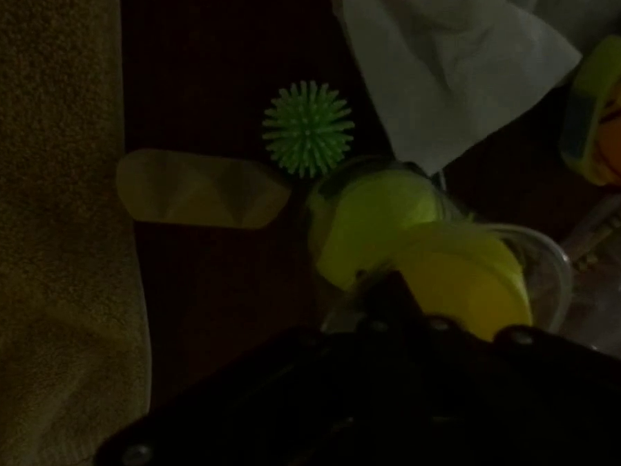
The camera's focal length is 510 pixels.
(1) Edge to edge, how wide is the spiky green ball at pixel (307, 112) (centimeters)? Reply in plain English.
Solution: To fit around the spiky green ball at pixel (307, 112), the fingers should spread 3.7 centimeters.
